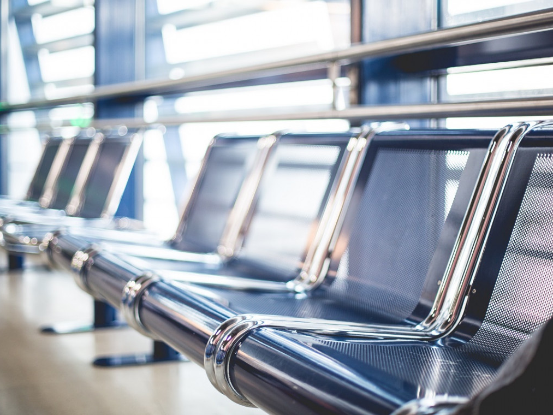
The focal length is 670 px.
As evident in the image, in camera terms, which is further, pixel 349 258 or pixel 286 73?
pixel 286 73

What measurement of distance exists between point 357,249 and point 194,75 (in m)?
1.57

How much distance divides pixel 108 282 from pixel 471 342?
3.29ft

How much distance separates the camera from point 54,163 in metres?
4.69

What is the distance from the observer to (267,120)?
265 centimetres

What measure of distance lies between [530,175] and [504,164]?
0.06m

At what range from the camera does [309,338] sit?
1.16 m

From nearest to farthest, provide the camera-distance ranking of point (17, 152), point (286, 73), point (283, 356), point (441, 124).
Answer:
1. point (283, 356)
2. point (441, 124)
3. point (286, 73)
4. point (17, 152)

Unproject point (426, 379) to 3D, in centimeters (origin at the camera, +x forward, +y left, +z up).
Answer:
(101, -23, -26)

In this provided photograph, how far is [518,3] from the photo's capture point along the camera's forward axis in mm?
2005

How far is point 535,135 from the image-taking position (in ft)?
4.38

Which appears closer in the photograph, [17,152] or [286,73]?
[286,73]

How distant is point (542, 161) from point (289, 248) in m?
0.91

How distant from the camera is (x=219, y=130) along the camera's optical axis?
178 inches

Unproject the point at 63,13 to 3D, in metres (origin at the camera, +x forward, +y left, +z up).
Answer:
(7.23, 2.33, 2.11)

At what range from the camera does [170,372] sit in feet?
7.29

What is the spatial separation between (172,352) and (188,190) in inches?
27.0

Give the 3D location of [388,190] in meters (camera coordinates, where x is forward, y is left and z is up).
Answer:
(1.72, -0.29, 0.04)

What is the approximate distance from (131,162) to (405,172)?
2.36m

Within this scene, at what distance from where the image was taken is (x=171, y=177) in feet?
18.6

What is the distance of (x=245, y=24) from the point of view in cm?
529

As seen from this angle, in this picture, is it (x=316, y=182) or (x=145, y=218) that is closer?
(x=316, y=182)

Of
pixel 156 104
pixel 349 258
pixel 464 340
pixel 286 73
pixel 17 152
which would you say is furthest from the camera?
pixel 17 152
